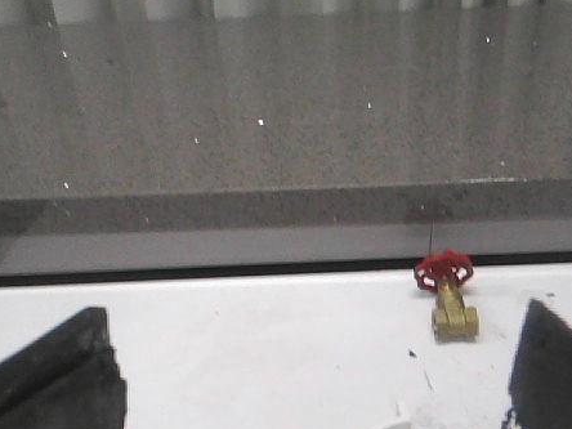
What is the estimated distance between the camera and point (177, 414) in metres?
0.468

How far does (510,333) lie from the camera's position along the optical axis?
51.2cm

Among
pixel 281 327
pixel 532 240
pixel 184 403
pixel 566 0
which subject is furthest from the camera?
pixel 566 0

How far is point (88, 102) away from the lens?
2.522 ft

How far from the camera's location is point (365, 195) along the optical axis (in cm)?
55.5

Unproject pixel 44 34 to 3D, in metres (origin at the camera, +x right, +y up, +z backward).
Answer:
(-0.397, 0.298, -1.075)

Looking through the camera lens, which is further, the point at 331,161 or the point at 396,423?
the point at 331,161

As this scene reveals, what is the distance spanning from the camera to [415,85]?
0.751 metres

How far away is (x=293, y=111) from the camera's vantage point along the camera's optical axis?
0.706 metres

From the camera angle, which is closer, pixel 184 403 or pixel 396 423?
pixel 396 423

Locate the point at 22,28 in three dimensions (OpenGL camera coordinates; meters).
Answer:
(-0.447, 0.316, -1.112)

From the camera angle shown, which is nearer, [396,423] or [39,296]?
[396,423]

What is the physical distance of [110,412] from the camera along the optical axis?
105 mm

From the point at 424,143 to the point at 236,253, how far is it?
0.695ft

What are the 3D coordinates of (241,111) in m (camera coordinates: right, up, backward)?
(-0.050, 0.116, -0.716)

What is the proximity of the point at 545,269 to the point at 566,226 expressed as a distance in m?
0.045

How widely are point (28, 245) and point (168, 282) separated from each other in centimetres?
12.9

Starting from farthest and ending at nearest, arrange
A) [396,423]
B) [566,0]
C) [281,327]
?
1. [566,0]
2. [281,327]
3. [396,423]

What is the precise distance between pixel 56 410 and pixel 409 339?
1.488 ft

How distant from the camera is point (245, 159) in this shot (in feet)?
1.997

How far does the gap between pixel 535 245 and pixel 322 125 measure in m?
0.246

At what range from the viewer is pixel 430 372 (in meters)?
0.482

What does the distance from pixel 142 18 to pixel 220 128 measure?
21.39 inches
